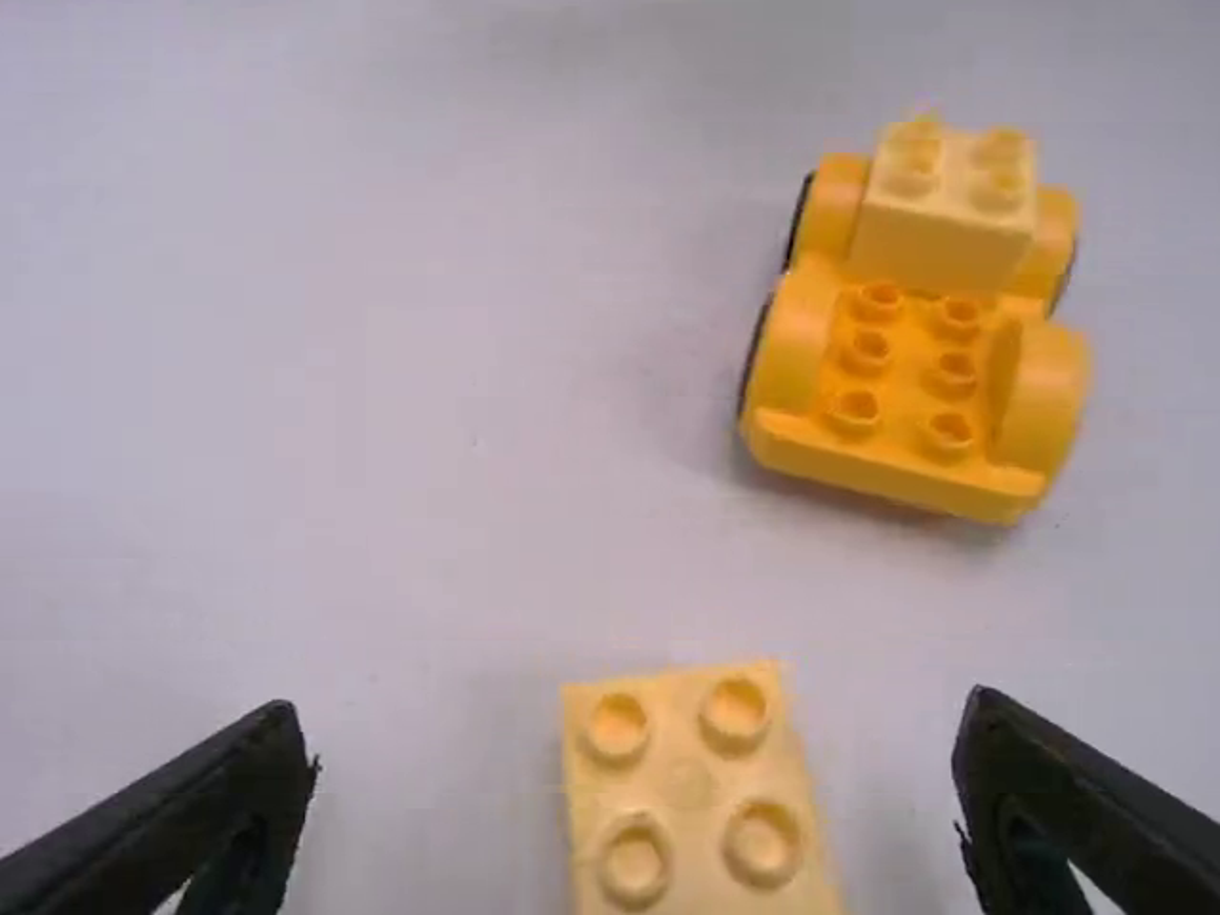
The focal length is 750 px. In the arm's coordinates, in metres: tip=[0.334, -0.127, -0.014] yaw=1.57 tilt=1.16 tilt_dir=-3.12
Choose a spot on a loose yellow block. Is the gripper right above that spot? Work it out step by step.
Loose yellow block: pixel (696, 790)
Going straight down, the gripper lands at: (633, 752)
Gap right in the picture ≈ 0.008 m
Gap up in the picture ≈ -0.004 m
Picture right, in the arm's axes = (cos(yaw), sin(yaw)) = (cos(1.57), sin(1.57)) = (0.001, 1.000)
Picture up, in the arm's axes = (-sin(yaw), cos(yaw)) = (-1.000, 0.001)
Move = gap right × picture right + gap up × picture up = 0.008 × (0.001, 1.000) + (-0.004) × (-1.000, 0.001) = (0.004, 0.008) m
New position = tip + move = (0.334, -0.127) + (0.004, 0.008) = (0.338, -0.119) m
Length of the move = √(0.004² + 0.008²) = 0.009 m
Lined up (within 0.02 m)? 0.009 < 0.02, so yes
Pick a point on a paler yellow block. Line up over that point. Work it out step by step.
Paler yellow block: pixel (948, 229)
Going straight down, the gripper lands at: (633, 752)
Gap right in the picture ≈ 0.063 m
Gap up in the picture ≈ 0.093 m
Picture right, in the arm's axes = (cos(yaw), sin(yaw)) = (cos(1.57), sin(1.57)) = (0.001, 1.000)
Picture up, in the arm's axes = (-sin(yaw), cos(yaw)) = (-1.000, 0.001)
Move = gap right × picture right + gap up × picture up = 0.063 × (0.001, 1.000) + 0.093 × (-1.000, 0.001) = (-0.093, 0.063) m
New position = tip + move = (0.334, -0.127) + (-0.093, 0.063) = (0.241, -0.064) m
Length of the move = √((-0.093)² + 0.063²) = 0.112 m
Lined up before the move (within 0.02 m)? 0.112 ≥ 0.02, so no
